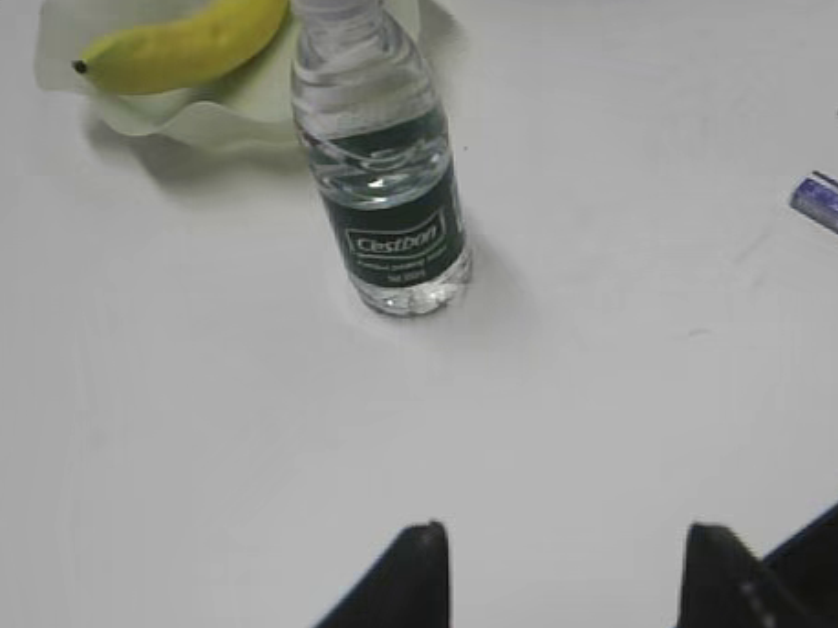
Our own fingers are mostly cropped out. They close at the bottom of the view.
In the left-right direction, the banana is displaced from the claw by 0.19 m to the left.
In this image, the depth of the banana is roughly 0.47 m.
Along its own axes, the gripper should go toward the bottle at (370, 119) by 0.07 m to the left and 0.03 m up.
